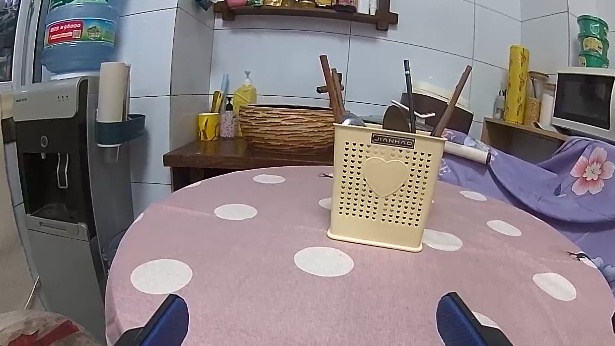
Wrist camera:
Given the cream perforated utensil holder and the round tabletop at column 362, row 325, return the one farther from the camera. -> the cream perforated utensil holder
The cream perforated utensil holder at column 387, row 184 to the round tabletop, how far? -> 0.186 m
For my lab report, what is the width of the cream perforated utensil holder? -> 0.129 m
